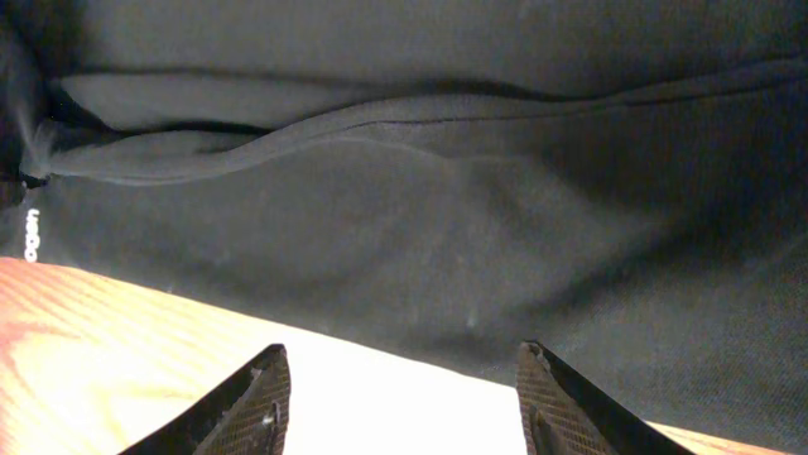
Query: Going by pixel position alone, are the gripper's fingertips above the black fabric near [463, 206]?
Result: No
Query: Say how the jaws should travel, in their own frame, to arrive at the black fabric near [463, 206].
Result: Right by 2.6 centimeters / up by 0.8 centimeters / forward by 8.5 centimeters
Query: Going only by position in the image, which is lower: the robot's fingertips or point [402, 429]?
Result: Point [402, 429]
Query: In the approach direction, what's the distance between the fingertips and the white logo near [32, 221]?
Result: Roughly 17.3 centimeters
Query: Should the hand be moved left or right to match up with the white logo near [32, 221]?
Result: Left
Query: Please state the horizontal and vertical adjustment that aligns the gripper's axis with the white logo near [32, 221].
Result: Left by 24.6 centimeters / down by 3.8 centimeters
